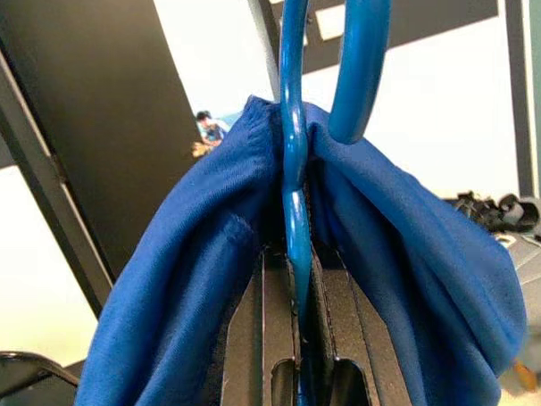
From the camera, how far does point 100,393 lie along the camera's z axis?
8.6 cm

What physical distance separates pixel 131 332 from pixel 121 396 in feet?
0.051

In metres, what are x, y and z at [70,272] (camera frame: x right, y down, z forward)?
(-0.593, 0.206, 1.058)

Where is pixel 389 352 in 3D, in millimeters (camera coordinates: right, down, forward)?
(22, 28, 68)

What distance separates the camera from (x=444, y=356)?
0.329ft

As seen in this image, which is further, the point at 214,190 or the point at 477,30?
the point at 477,30

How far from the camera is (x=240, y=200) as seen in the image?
0.316 ft

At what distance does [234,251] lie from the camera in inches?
3.64

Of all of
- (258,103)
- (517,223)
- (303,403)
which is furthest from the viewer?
(517,223)

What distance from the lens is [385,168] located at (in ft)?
0.312

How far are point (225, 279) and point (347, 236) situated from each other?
0.035 m

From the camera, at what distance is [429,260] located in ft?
0.304

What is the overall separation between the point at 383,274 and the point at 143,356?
0.065 metres

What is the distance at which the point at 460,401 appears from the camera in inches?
3.88

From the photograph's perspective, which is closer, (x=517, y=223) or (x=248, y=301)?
(x=248, y=301)

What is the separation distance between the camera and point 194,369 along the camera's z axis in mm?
86

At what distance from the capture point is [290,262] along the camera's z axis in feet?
0.284

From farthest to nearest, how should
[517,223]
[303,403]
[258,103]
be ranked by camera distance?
[517,223] → [258,103] → [303,403]

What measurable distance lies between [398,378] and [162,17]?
1.227 m

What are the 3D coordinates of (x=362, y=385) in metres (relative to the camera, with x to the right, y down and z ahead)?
(0.016, 0.032, 0.063)

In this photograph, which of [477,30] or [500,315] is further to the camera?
[477,30]

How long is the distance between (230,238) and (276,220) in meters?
0.015
